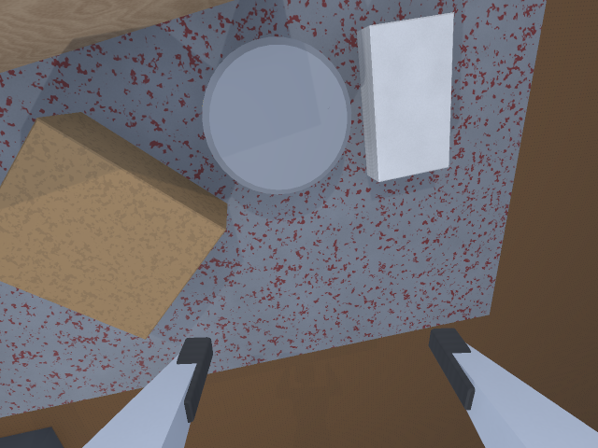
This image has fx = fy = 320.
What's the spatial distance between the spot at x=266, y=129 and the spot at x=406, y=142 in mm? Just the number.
94

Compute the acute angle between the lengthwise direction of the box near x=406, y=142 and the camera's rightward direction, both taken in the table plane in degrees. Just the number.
81

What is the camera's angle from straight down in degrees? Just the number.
25

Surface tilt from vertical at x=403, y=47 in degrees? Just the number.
90

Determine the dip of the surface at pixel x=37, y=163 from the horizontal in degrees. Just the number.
0

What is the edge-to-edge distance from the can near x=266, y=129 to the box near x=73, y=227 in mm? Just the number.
23

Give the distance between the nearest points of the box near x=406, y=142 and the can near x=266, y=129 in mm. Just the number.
18

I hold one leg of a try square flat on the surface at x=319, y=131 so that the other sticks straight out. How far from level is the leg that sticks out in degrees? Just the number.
90

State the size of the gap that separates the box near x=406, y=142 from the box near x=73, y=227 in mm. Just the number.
103

